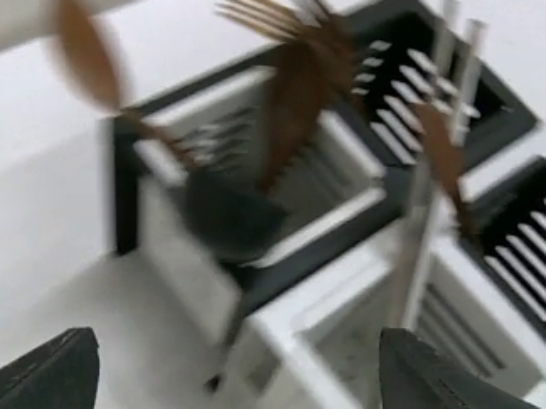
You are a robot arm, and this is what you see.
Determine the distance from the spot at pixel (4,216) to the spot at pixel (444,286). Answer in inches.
10.3 in

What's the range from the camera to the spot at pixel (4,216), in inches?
15.6 in

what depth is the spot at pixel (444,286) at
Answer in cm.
29.1 cm

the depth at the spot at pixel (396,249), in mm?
285 mm

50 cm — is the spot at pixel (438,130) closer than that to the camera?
Yes

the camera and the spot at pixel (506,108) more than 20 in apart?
No

